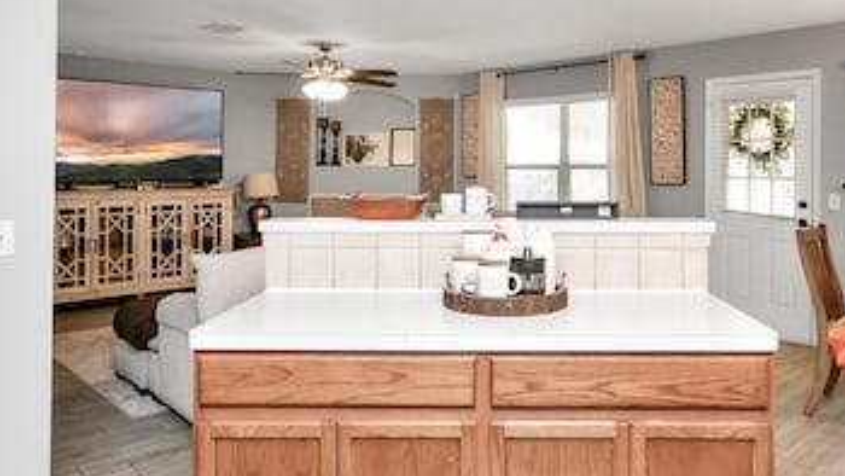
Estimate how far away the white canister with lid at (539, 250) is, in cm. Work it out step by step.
Opposite edges: (540, 229), (543, 292)
Actual size ≈ 19.2 cm
Size in the image = √((543 − 540)² + (292 − 229)²) = 63 px
Focal length ≈ 690 px
Distance = focal length × actual size ÷ size in the image = 690 × 19.2 ÷ 63 = 210.3 cm
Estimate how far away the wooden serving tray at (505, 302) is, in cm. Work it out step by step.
Opposite edges: (442, 303), (568, 302)
Actual size ≈ 35.5 cm
Size in the image = √((568 − 442)² + (303 − 302)²) = 126 px
Distance = focal length × actual size ÷ size in the image = 690 × 35.5 ÷ 126 = 194.4 cm
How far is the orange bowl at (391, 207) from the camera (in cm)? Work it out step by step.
Opposite edges: (349, 208), (423, 207)
Actual size ≈ 27.3 cm
Size in the image = √((423 − 349)² + (208 − 207)²) = 74 px
Distance = focal length × actual size ÷ size in the image = 690 × 27.3 ÷ 74 = 254.6 cm
